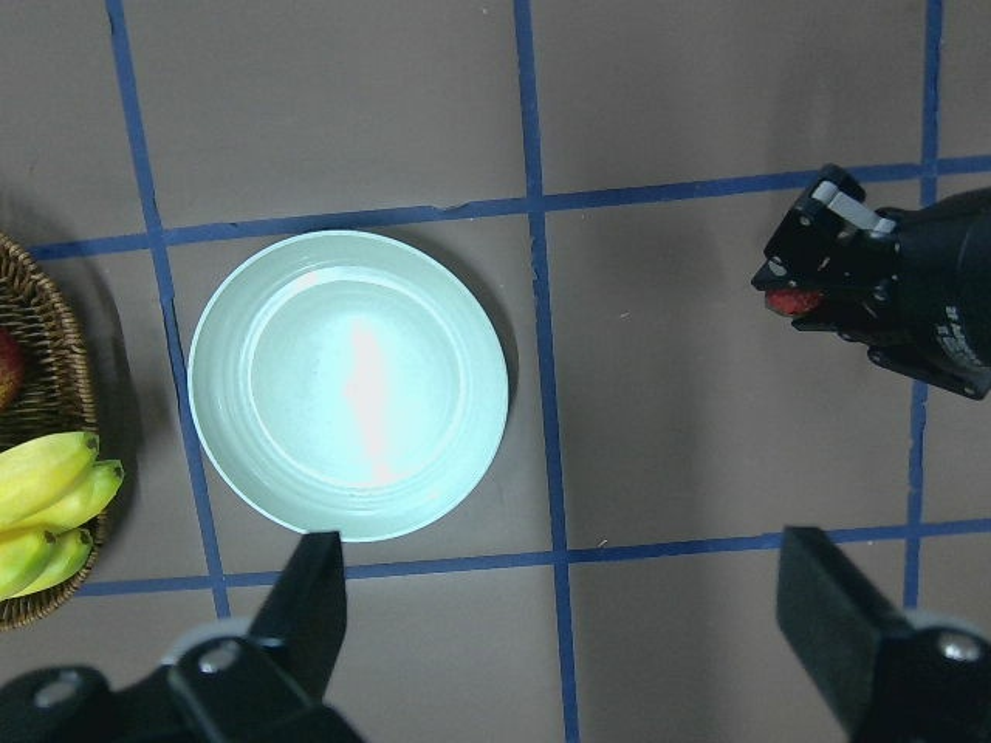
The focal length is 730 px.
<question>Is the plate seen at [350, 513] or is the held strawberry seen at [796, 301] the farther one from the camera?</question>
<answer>The plate.</answer>
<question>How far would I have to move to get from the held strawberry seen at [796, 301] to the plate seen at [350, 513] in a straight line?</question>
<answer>~30.1 centimeters.</answer>
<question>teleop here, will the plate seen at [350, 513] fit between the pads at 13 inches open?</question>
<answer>Yes.</answer>
